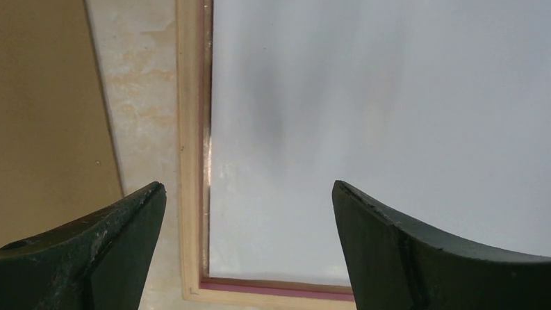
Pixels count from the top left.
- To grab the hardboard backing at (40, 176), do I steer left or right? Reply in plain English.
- From the hand's current position, the hardboard backing at (40, 176) is to the left.
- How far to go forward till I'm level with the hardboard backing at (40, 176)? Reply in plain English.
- The along-axis distance from the fingertips to the hardboard backing at (40, 176) works out to 60 millimeters.
